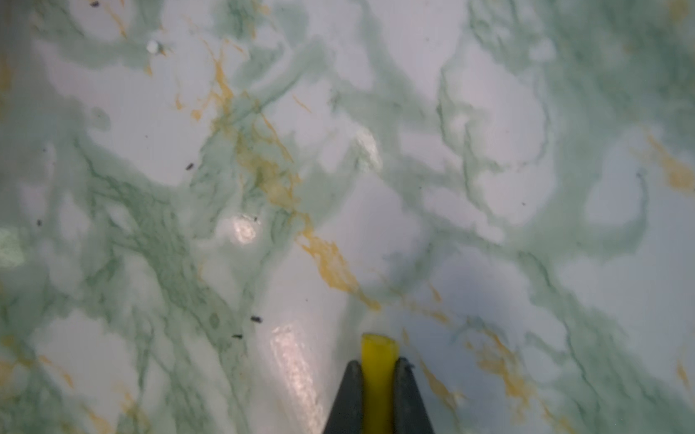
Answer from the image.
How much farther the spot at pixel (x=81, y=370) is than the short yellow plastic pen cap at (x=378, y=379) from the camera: 3 centimeters.
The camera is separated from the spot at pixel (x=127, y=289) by 12 centimeters.
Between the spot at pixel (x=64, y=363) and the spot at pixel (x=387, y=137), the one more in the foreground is the spot at pixel (x=387, y=137).
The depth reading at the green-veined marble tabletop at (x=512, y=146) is 9 centimeters.
